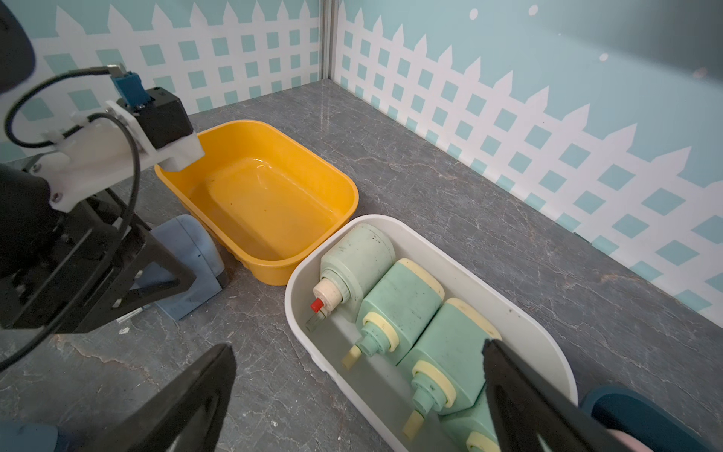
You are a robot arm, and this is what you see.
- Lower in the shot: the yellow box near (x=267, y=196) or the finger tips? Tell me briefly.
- The finger tips are lower in the shot.
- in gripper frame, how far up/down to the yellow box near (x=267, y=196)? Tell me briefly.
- You'd move 54 mm down.
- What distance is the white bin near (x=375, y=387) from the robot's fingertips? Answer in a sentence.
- The gap between the jaw tips and the white bin is about 181 mm.
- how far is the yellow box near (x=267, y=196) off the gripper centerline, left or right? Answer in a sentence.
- Measured sideways from the fingers, the position of the yellow box is 136 mm to the left.
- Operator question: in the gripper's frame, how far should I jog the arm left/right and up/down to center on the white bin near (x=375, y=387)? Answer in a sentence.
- Move the gripper 17 mm to the right and 157 mm down.
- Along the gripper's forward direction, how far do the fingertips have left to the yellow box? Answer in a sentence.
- Moving straight along its axis, the tool tip reaches the level of the yellow box after 290 mm.
